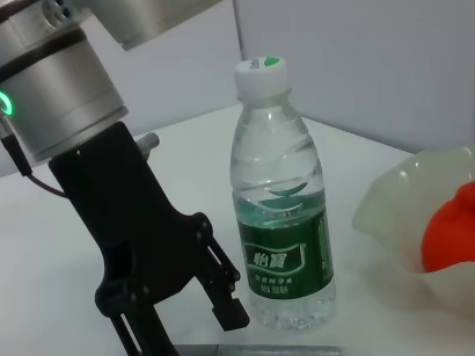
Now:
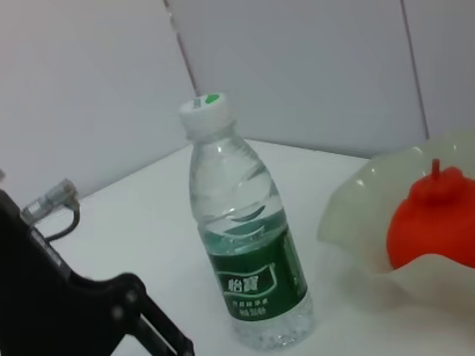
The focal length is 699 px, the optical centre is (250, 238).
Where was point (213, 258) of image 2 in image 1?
[243, 227]
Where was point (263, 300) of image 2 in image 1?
[287, 280]
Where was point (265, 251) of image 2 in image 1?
[298, 229]
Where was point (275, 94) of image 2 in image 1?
[326, 70]
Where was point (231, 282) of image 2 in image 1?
[257, 255]
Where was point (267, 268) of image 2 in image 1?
[297, 247]
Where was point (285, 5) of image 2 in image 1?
out of view
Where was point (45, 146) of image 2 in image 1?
hidden
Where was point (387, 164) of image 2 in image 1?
[435, 160]
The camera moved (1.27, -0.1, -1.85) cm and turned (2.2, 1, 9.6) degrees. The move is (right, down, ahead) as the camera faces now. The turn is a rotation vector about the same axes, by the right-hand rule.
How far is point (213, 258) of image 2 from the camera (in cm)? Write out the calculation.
Same point in image 1: (243, 227)
Lens distortion: small
Without the rotation = (243, 227) rotated by (-2.2, -1, -9.6) degrees = (231, 256)
Parallax in x = 231 - 213 = 18 px
Pixels from centre = 231 - 250 = -19 px
Depth = (focal length * move right - pixels from centre * move ahead) / parallax = (699 * 1.27 - (-19) * (-1.85)) / 18 = (887.73 - 35.15) / 18 = 852.58 / 18 = 47.4 cm
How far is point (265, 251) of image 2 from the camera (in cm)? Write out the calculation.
Same point in image 1: (298, 229)
Lens distortion: small
Without the rotation = (298, 229) rotated by (-2.2, -1, -9.6) degrees = (286, 249)
Parallax in x = 286 - 265 = 21 px
Pixels from centre = 286 - 250 = 36 px
Depth = (focal length * move right - pixels from centre * move ahead) / parallax = (699 * 1.27 - 36 * (-1.85)) / 21 = (887.73 - (-66.6)) / 21 = 954.33 / 21 = 45.4 cm
